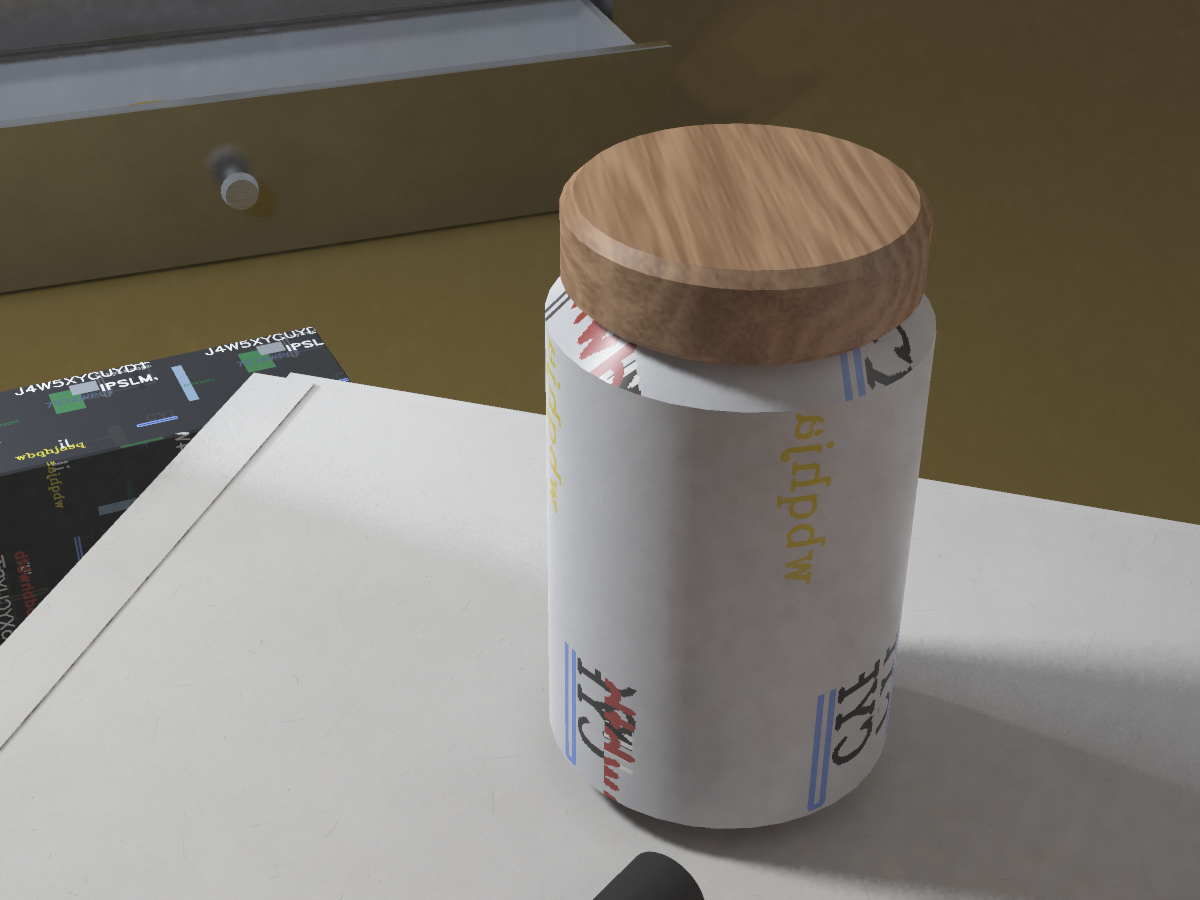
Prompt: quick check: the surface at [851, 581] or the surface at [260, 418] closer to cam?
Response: The surface at [851, 581]

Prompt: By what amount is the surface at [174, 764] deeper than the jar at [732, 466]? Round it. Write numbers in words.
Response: Six centimetres

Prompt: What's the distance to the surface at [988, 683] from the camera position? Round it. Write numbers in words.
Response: Thirty-four centimetres

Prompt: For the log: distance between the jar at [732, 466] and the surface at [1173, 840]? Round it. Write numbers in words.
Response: Eleven centimetres

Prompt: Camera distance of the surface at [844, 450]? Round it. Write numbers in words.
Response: Twenty-six centimetres

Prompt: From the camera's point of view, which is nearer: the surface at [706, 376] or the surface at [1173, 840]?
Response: The surface at [706, 376]

